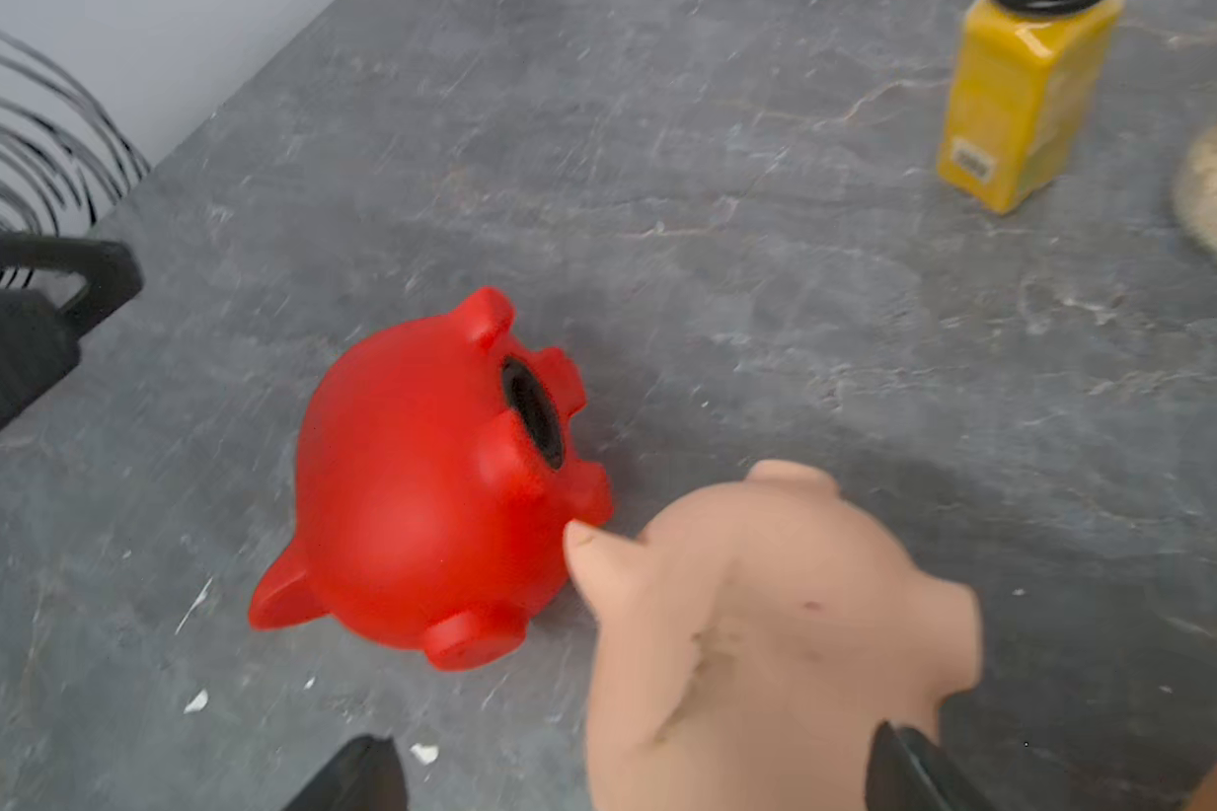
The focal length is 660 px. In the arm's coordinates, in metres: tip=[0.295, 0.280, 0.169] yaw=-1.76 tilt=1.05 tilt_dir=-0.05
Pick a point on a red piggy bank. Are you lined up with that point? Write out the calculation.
Red piggy bank: pixel (446, 483)
Where the gripper would land if it went straight down: (704, 792)
Gap right in the image ~ -0.076 m
Gap up in the image ~ 0.076 m
Image right, in the arm's axes = (cos(yaw), sin(yaw)) = (cos(-1.76), sin(-1.76)) = (-0.188, -0.982)
Image up, in the arm's axes = (-sin(yaw), cos(yaw)) = (0.982, -0.188)
Move = gap right * image right + gap up * image up = -0.076 * (-0.188, -0.982) + 0.076 * (0.982, -0.188) = (0.089, 0.060) m
Goal = tip + move = (0.295, 0.280) + (0.089, 0.060) = (0.384, 0.340) m
Length of the move = sqrt(0.089**2 + 0.060**2) = 0.107 m
Lined up (within 0.02 m)? 0.107 >= 0.02, so no
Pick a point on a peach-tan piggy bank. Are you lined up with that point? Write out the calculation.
Peach-tan piggy bank: pixel (782, 636)
Where the gripper would land if it went straight down: (704, 792)
Gap right in the image ~ 0.020 m
Gap up in the image ~ 0.029 m
Image right, in the arm's axes = (cos(yaw), sin(yaw)) = (cos(-1.76), sin(-1.76)) = (-0.188, -0.982)
Image up, in the arm's axes = (-sin(yaw), cos(yaw)) = (0.982, -0.188)
Move = gap right * image right + gap up * image up = 0.020 * (-0.188, -0.982) + 0.029 * (0.982, -0.188) = (0.025, -0.025) m
Goal = tip + move = (0.295, 0.280) + (0.025, -0.025) = (0.320, 0.255) m
Length of the move = sqrt(0.025**2 + (-0.025)**2) = 0.035 m
Lined up (within 0.02 m)? 0.035 >= 0.02, so no
